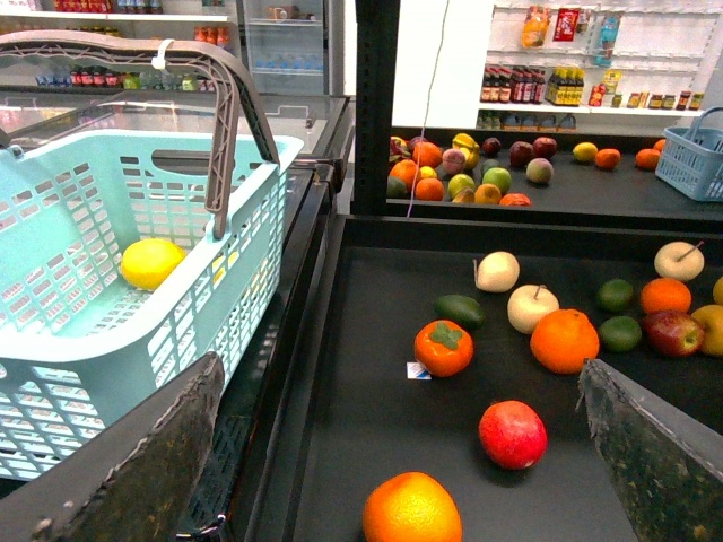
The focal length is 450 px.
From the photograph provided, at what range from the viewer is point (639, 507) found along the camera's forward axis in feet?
0.27

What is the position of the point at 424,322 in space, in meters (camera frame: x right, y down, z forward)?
(0.111, 0.083, 0.793)

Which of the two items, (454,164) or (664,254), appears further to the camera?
(454,164)

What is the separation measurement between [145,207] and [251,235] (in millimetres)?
239

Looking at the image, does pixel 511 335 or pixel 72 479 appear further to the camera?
pixel 511 335

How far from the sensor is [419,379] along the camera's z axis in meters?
0.68

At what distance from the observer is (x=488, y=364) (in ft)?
2.32

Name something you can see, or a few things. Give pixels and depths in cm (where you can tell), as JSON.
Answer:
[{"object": "light-teal basket", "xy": [103, 339]}, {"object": "yellow lemon", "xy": [150, 261], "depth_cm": 52.9}, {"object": "red apple", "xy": [513, 434], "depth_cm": 52.4}]

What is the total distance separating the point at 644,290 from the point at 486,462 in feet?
1.68

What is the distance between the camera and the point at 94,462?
0.07m

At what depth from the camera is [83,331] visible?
49.9 centimetres

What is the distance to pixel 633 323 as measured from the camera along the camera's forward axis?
740mm

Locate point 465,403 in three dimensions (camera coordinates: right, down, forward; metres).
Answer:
(0.150, 0.183, 0.639)

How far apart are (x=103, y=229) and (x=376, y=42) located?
22.93 inches

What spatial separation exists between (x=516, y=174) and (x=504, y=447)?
45.95 inches

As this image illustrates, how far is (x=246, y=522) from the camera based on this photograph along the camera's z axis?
372 millimetres

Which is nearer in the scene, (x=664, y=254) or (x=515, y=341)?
(x=515, y=341)

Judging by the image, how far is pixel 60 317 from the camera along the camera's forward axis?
1.586ft
